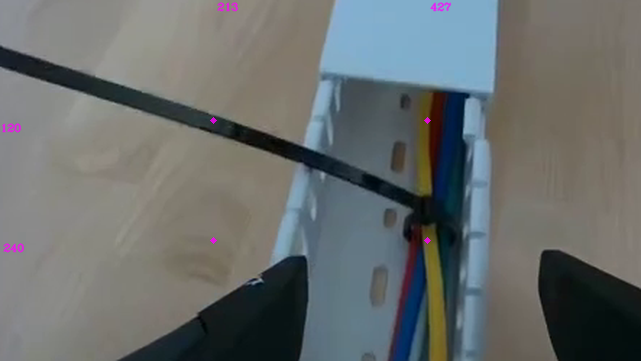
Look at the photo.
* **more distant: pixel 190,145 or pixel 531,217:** pixel 190,145
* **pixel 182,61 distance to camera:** 21 centimetres
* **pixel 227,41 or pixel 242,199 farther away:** pixel 227,41
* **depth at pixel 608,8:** 20 centimetres
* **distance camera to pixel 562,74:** 19 centimetres
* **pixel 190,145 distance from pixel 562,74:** 16 centimetres
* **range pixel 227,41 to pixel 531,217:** 15 centimetres
